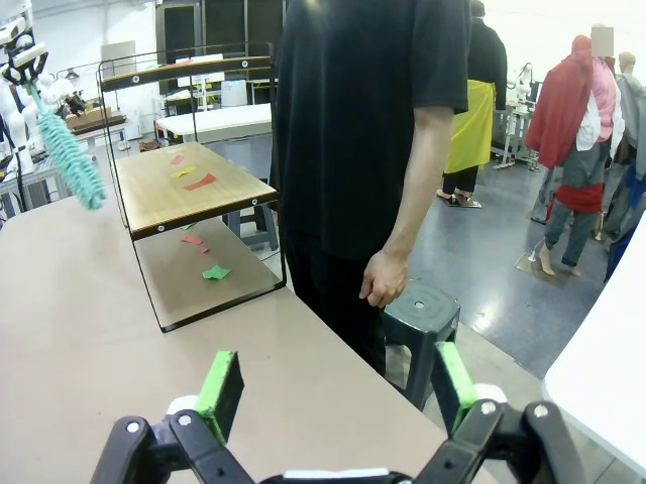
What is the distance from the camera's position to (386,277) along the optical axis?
59.7 centimetres

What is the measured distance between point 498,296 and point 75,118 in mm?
3069

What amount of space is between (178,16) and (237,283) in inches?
301.70

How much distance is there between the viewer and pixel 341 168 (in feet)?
2.062

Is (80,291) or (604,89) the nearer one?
(80,291)

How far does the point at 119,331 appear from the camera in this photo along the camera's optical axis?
0.471 meters

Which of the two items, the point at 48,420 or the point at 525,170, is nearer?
the point at 48,420

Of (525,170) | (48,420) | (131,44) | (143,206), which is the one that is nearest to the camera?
(48,420)

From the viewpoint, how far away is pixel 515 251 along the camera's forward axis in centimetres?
232.8

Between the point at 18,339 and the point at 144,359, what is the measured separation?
25.7cm

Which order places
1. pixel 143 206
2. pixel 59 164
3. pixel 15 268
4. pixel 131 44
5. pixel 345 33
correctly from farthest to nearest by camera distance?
pixel 131 44
pixel 59 164
pixel 15 268
pixel 345 33
pixel 143 206

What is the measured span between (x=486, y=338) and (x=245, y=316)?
1456 mm

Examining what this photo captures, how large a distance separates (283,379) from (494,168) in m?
4.388

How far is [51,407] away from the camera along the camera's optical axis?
0.338 meters

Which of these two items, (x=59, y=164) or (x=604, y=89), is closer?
(x=59, y=164)

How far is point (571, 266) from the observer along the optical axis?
2.099 metres

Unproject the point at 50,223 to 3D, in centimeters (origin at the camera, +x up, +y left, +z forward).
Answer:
(7.5, 73.9, 79.2)

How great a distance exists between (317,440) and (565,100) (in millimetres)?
2134

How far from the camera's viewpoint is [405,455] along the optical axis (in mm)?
326

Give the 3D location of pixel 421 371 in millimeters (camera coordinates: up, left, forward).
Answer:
(-417, -339, 1181)

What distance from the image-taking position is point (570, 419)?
340 millimetres

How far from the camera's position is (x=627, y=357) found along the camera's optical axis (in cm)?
40.3

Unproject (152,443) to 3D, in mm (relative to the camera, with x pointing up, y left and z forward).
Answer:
(-55, 48, 86)
